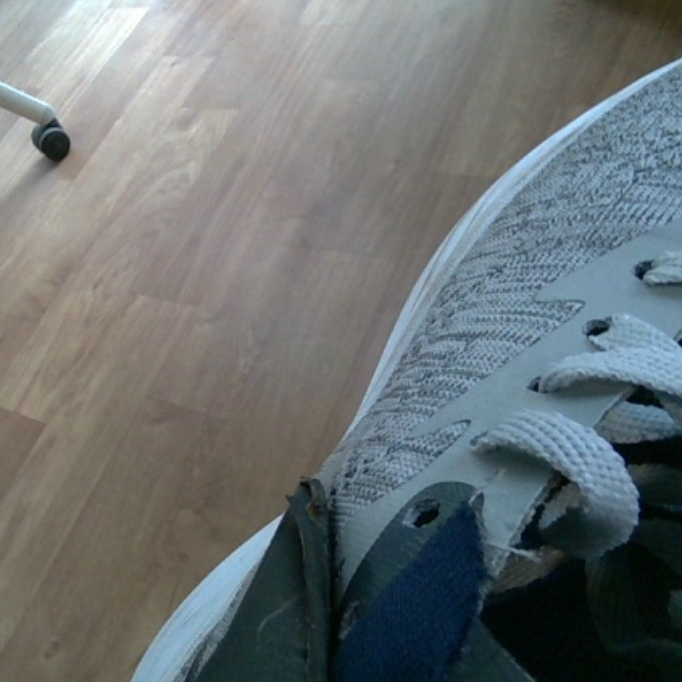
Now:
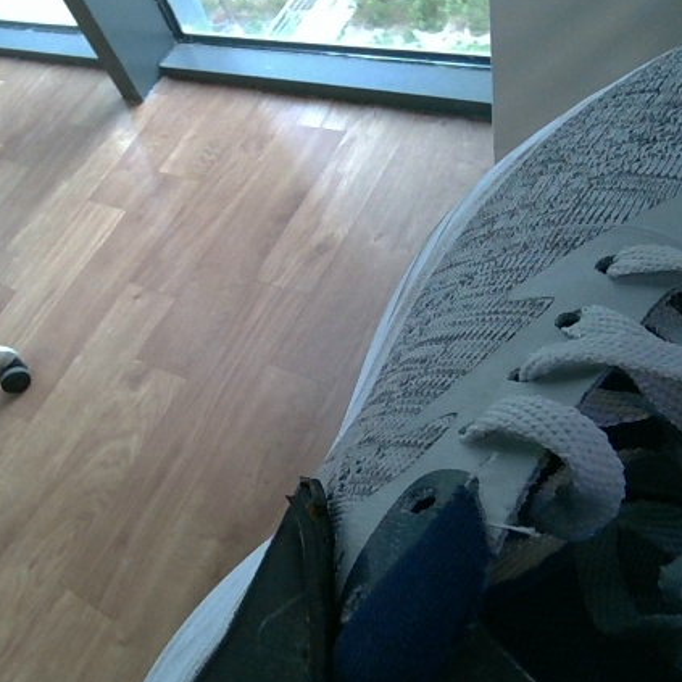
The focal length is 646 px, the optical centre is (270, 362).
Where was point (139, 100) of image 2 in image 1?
hidden
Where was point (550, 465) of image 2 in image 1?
on the gripper
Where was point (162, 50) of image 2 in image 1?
hidden
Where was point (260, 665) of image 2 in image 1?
on the gripper
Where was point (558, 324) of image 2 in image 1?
on the gripper
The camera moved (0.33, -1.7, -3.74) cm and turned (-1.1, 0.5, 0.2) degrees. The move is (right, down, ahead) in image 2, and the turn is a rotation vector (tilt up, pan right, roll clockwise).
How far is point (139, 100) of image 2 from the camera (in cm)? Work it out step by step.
Match in image 1: hidden, so can't triangulate
Estimated depth: about 135.6 cm
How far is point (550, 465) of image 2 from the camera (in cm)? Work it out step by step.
Match in image 1: it moves with the camera, so can't triangulate
Estimated depth: about 7.8 cm
